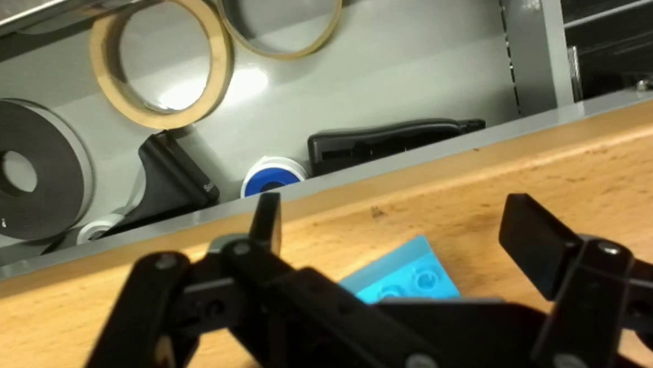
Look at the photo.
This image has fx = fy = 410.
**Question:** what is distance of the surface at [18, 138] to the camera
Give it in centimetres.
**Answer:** around 31.4 centimetres

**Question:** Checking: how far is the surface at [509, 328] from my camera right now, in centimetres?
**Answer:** around 8.8 centimetres

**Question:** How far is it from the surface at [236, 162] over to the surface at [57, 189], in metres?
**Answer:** around 0.146 metres

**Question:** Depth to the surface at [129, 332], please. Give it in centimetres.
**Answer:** around 8.2 centimetres

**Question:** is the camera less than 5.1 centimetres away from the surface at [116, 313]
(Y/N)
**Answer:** N

